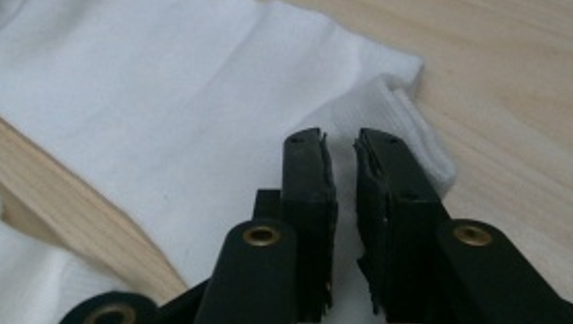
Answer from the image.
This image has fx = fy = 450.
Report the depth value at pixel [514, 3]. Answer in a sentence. Its depth is about 0.143 m.
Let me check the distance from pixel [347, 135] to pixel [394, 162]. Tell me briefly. About 0.023 m.
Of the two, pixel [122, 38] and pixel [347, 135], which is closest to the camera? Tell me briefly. Pixel [347, 135].
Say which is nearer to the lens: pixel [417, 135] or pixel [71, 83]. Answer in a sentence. It's pixel [417, 135].
